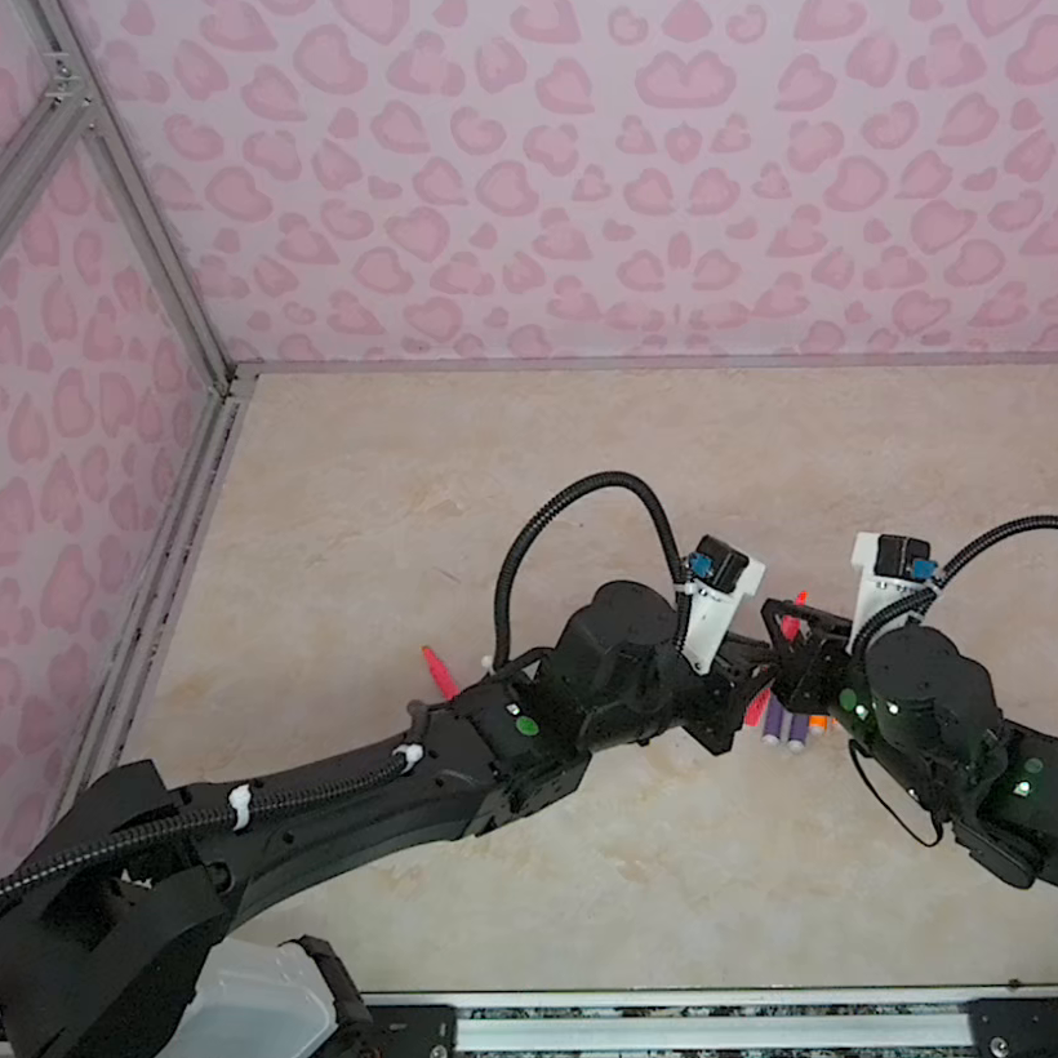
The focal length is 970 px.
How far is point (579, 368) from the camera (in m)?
1.25
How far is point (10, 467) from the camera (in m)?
0.88
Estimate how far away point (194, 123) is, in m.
1.01
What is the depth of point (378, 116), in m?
1.01
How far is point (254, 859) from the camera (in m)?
0.45
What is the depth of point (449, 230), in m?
1.11
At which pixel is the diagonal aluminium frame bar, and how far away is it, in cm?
(44, 142), 87.1 cm
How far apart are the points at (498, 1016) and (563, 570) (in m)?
0.42
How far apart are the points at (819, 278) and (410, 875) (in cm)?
79.1
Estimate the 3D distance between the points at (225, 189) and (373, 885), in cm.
74.0
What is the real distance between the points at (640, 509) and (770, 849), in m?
0.39
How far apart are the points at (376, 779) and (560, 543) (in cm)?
55.3
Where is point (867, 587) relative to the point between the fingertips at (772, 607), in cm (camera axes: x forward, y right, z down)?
-8.9, 5.6, -2.9
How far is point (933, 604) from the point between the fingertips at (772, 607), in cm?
14.8
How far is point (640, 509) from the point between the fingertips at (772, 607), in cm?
19.6
